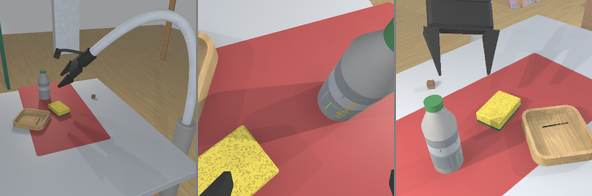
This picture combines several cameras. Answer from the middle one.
L/R of the sponge w.r.t. gripper:
left
the bottle gripper-relative location:
51 mm to the right, 50 mm up, 67 mm forward
gripper approach offset of the sponge:
74 mm
